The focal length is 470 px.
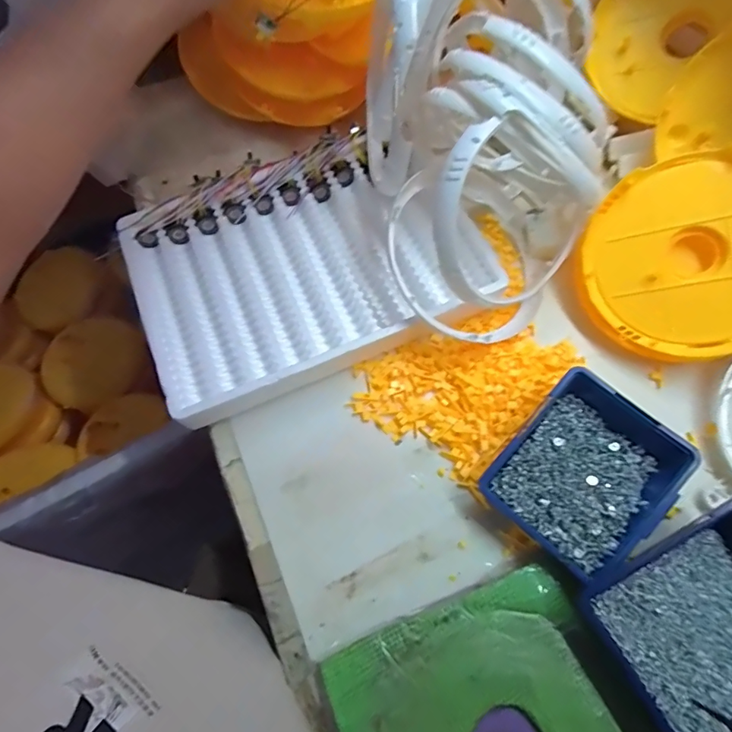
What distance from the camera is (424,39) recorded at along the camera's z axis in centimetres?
44.4

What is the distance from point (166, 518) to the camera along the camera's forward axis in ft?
2.029

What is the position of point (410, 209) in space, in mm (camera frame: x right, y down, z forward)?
(48, -168, 503)

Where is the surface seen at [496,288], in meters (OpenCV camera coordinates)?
(0.128, -0.075, 0.459)

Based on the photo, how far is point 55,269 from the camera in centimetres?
92.3

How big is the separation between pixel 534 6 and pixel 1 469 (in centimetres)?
102.5

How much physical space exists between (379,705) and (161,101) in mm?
682

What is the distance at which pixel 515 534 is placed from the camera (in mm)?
416

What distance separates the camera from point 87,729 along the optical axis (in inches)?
8.64

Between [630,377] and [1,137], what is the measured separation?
54.2 centimetres

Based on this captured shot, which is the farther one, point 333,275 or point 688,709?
point 333,275

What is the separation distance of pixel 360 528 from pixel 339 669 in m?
0.108

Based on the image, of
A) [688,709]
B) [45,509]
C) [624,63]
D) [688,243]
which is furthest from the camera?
[45,509]

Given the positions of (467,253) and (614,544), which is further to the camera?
(467,253)

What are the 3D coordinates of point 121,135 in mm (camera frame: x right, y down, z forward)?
(-294, -277, 564)

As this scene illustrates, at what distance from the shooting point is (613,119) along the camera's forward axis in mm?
521

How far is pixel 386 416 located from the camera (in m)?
0.456

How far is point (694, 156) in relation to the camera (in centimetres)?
43.2

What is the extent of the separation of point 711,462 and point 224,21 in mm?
660

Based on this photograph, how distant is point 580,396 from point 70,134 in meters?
0.445

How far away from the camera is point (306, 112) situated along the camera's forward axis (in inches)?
21.83

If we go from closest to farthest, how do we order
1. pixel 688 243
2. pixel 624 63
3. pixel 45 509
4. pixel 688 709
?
pixel 688 709
pixel 688 243
pixel 624 63
pixel 45 509

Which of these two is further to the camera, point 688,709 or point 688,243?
point 688,243
